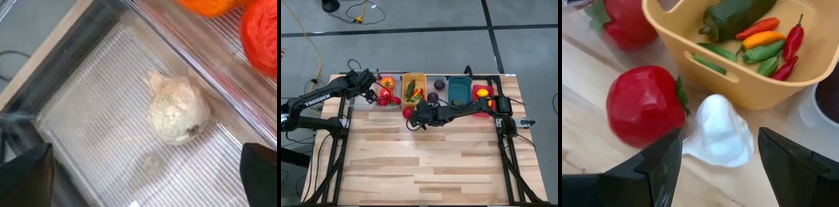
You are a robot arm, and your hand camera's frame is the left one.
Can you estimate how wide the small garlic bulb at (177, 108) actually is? 4.0 centimetres.
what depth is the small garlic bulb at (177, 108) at 23.4 centimetres.
